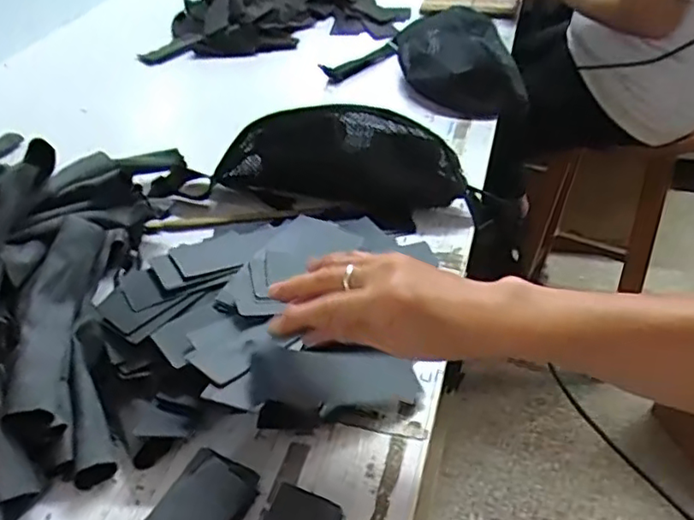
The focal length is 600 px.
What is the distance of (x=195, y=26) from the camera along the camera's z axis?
3.700 feet

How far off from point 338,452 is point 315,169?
357 millimetres

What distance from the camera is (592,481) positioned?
4.045 ft

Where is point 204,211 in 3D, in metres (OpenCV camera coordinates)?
(-0.167, -0.057, 0.710)

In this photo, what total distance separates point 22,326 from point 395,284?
29.0 cm

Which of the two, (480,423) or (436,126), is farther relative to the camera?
(480,423)

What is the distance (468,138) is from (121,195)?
0.501 meters

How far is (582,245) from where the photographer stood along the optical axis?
64.64 inches

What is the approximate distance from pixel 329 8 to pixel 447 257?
29.33 inches

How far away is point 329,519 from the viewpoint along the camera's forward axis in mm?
372

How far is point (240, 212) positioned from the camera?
2.310ft

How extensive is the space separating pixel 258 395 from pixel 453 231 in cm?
31.7

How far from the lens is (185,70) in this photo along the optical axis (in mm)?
1074

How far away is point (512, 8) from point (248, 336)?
2.817 ft

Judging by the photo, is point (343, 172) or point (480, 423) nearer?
point (343, 172)

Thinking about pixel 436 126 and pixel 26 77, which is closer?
pixel 436 126

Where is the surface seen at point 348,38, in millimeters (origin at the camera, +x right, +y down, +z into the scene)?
(3, -395, 1077)

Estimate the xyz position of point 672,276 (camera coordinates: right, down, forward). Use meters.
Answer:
(0.939, 0.048, 1.742)

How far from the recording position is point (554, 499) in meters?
1.214

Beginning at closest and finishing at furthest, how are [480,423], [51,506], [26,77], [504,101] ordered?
[51,506] → [504,101] → [26,77] → [480,423]

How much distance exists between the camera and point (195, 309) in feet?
1.675

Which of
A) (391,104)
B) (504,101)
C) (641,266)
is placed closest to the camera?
(504,101)

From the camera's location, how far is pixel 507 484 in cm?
125.1
